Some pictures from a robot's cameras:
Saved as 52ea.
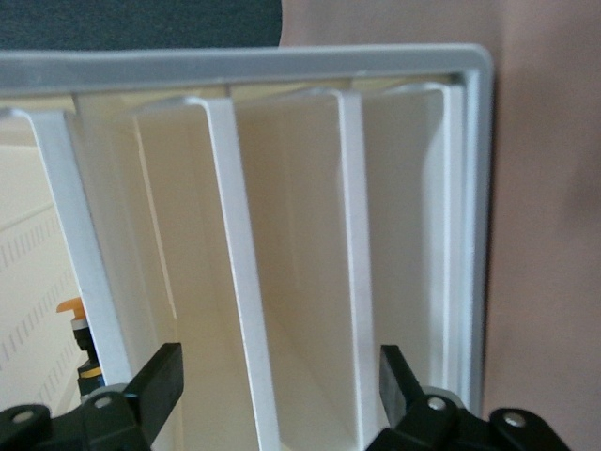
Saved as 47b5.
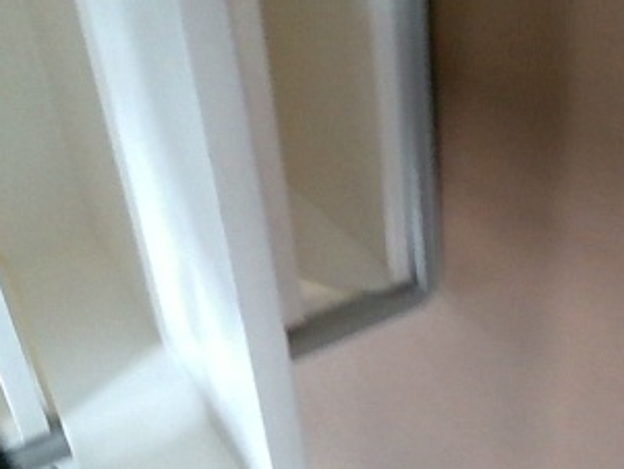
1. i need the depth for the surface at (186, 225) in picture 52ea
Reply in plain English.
19.5 inches, roughly.
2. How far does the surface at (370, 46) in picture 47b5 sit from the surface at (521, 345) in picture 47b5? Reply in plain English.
6.5 inches or so.
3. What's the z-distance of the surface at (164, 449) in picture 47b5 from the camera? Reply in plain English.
16.1 inches or so.
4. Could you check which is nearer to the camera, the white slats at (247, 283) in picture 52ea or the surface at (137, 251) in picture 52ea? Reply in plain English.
It's the white slats at (247, 283) in picture 52ea.
